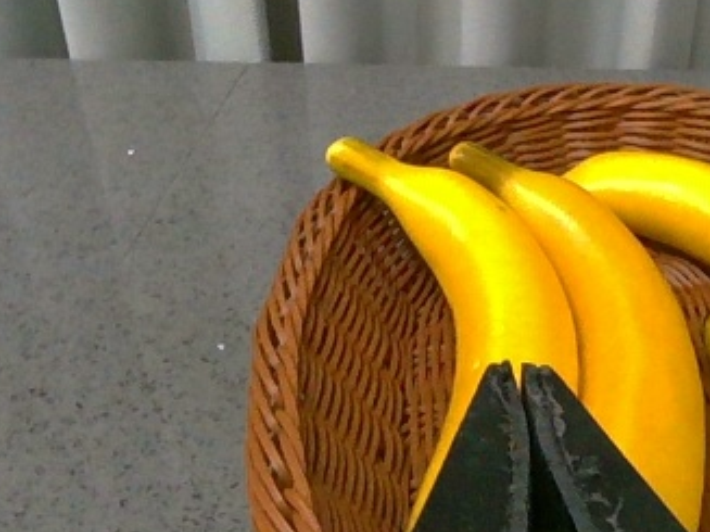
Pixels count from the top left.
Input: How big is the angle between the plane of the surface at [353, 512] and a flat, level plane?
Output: 61 degrees
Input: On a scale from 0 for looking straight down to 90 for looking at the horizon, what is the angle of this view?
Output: 55 degrees
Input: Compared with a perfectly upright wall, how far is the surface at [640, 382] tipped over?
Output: 89 degrees
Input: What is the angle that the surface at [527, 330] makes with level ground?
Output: 7 degrees
